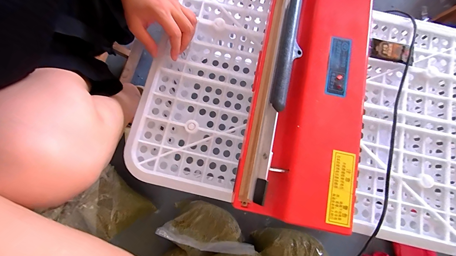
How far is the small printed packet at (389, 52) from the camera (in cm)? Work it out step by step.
Edges: (369, 47), (409, 55)
True span ≈ 7.8 cm
Span in pixels = √((409 - 369)² + (55 - 47)²) = 41 px
Focal length ≈ 210 px
Depth = focal length × true span / span in pixels = 210 × 7.8 / 41 = 40.0 cm
